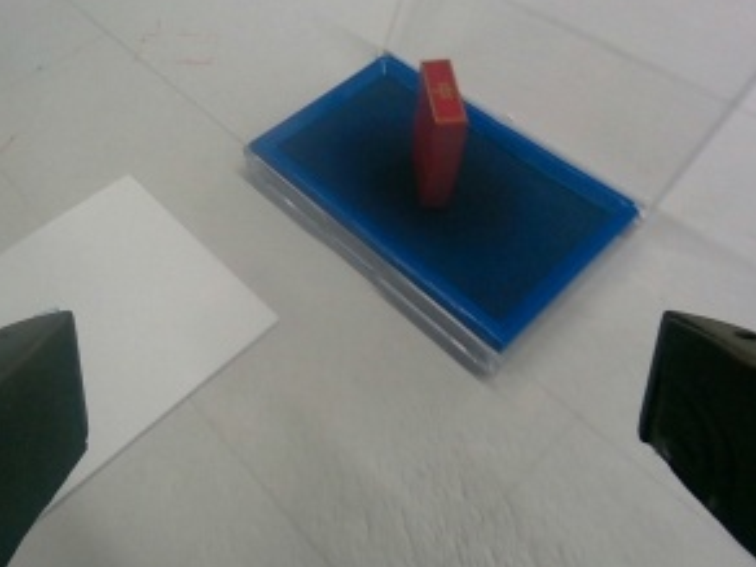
[request] Judging by the image, how wide do you think the tray is?
[reply] 9cm.
[request] What's the camera's distance to the block?
[reply] 18cm.
[request] distance camera the tray
[reply] 20cm.
[request] At what distance from the camera does the sheet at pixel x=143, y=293 appear?
[reply] 22cm.
